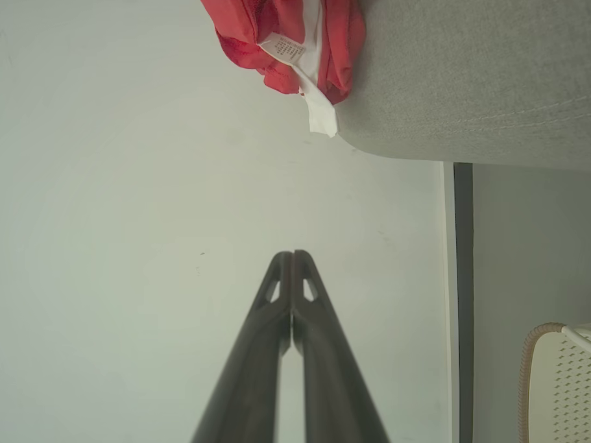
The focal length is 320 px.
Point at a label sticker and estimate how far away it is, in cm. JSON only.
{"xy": [285, 50], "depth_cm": 23.3}
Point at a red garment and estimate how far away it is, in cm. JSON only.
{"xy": [253, 14], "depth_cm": 21.1}
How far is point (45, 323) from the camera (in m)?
0.59
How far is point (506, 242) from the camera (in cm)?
55.6
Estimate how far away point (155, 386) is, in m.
0.67
